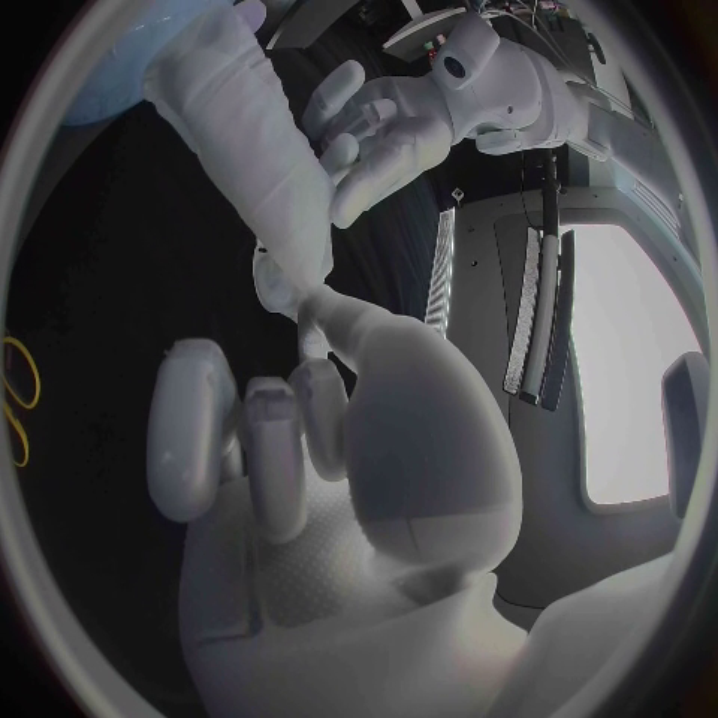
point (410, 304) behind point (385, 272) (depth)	0.31 m
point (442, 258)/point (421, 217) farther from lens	point (442, 258)
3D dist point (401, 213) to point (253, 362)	1.46 m
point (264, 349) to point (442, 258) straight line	2.13 m
